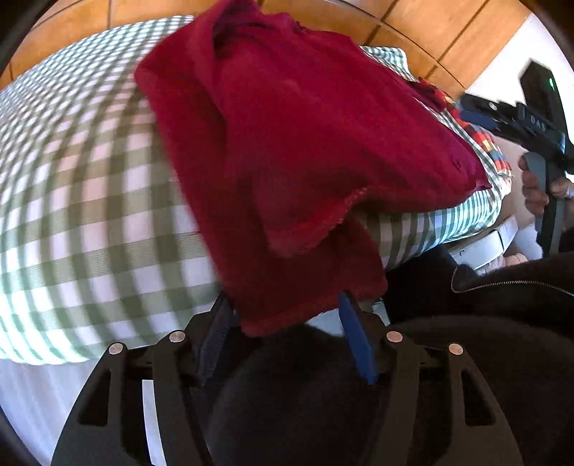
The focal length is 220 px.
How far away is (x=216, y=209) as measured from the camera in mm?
124

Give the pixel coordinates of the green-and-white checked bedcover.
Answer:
(72, 179)

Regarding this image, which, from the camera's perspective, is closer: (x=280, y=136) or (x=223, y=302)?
(x=223, y=302)

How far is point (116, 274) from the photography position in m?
0.103

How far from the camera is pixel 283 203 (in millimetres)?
130

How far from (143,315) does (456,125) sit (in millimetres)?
794

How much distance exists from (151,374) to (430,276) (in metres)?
0.337

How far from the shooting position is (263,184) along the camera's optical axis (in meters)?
0.130

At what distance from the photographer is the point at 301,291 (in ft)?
0.448

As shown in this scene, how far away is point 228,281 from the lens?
0.121 m

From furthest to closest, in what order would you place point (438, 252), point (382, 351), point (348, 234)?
point (438, 252) > point (348, 234) > point (382, 351)

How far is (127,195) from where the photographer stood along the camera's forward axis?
11.2cm

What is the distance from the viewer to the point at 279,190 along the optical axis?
0.130m

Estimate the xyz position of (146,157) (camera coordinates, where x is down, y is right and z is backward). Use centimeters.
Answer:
(-5.7, -9.7, -12.3)

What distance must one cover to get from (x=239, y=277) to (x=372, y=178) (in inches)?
4.62

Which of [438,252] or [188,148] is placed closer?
[188,148]

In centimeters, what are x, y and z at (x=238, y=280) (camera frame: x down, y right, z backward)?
(2.3, -2.8, -12.3)

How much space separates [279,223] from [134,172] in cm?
10.4
